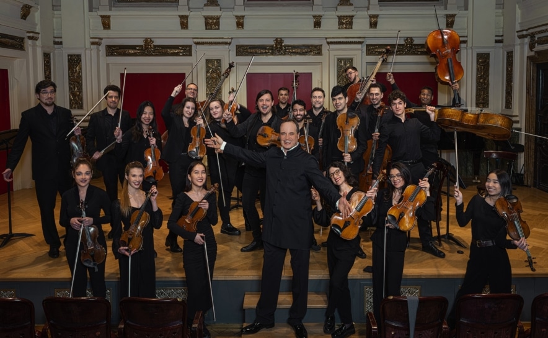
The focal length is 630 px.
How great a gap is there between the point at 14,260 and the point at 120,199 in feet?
5.38

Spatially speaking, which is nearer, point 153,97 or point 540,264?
point 540,264

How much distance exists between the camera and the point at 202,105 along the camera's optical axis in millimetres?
7113

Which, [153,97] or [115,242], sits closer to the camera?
[115,242]

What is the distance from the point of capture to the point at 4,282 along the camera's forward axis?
203 inches

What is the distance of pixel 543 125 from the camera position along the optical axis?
28.1 feet

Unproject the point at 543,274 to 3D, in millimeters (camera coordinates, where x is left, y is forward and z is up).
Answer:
(-2214, 5145, -864)

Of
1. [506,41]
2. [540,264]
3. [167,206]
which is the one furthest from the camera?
[506,41]

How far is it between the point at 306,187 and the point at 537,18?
5.61 m

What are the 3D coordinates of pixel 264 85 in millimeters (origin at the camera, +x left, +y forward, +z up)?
(149, 9719, 1295)

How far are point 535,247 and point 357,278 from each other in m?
1.91

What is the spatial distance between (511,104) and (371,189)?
5.88m

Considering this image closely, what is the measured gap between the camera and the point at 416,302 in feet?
11.1

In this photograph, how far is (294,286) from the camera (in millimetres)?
4457

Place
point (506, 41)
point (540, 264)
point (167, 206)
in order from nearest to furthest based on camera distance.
point (540, 264)
point (167, 206)
point (506, 41)

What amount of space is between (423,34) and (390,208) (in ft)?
18.9

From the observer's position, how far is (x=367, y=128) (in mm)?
5730

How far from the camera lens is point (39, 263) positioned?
5.43 meters

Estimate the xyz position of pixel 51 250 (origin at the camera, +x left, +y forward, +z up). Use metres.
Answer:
(2.00, 5.62, -0.73)

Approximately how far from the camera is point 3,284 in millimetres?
5152

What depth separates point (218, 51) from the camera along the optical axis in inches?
377

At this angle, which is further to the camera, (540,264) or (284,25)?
(284,25)

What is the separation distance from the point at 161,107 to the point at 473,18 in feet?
16.3
